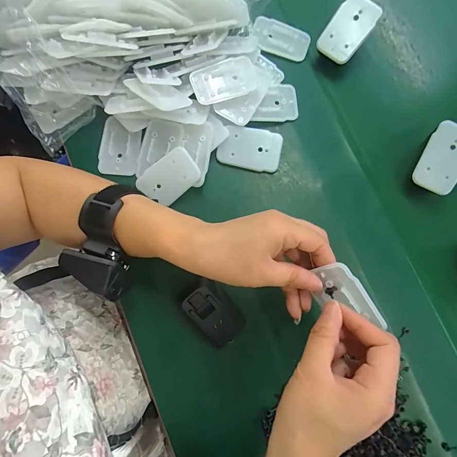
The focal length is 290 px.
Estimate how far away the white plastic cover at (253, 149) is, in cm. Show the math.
Endpoints: (217, 148), (279, 161)
Physical span ≈ 7.0 cm
Apparent span = √((279 - 217)² + (161 - 148)²) = 63 px
Depth = focal length · physical span / apparent span = 290 · 7.0 / 63 = 32.2 cm
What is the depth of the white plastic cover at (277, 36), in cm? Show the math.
Endpoints: (252, 28), (308, 47)
Physical span ≈ 7.0 cm
Apparent span = √((308 - 252)² + (47 - 28)²) = 59 px
Depth = focal length · physical span / apparent span = 290 · 7.0 / 59 = 34.4 cm
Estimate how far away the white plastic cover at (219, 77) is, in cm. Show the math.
Endpoints: (193, 91), (255, 68)
Physical span ≈ 7.0 cm
Apparent span = √((255 - 193)² + (91 - 68)²) = 66 px
Depth = focal length · physical span / apparent span = 290 · 7.0 / 66 = 30.8 cm
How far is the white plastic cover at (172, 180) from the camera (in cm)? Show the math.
Endpoints: (147, 196), (191, 157)
Physical span ≈ 6.3 cm
Apparent span = √((191 - 147)² + (196 - 157)²) = 59 px
Depth = focal length · physical span / apparent span = 290 · 6.3 / 59 = 31.0 cm
